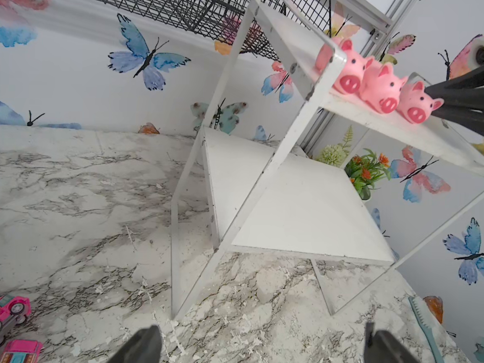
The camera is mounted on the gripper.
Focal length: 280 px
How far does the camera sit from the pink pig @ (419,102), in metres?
0.237

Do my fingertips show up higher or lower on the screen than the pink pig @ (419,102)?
lower

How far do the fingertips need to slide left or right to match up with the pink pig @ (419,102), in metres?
0.133 right

